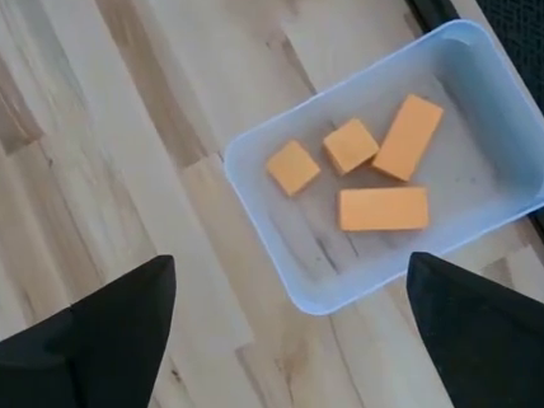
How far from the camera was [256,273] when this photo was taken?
0.331m

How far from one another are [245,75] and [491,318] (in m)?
0.298

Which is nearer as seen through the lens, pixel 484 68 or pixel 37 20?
pixel 484 68

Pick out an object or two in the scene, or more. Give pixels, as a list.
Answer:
- clear tray (501, 90)

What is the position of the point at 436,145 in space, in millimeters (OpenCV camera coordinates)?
(126, -45, 324)

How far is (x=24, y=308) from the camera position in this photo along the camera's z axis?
1.130 feet

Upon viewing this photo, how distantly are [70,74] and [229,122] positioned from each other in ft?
0.490

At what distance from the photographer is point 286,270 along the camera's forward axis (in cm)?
28.8

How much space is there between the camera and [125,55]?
348 mm

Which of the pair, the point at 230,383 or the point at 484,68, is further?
the point at 230,383

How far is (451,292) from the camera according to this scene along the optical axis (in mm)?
87

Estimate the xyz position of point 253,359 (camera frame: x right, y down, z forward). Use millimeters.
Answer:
(-15, 124, 329)

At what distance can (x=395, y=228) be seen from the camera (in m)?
0.294

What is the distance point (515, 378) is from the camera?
70 millimetres

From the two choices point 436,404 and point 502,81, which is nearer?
point 502,81

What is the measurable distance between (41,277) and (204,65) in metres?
0.229

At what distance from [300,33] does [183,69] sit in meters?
0.101

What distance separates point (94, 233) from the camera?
0.343 metres
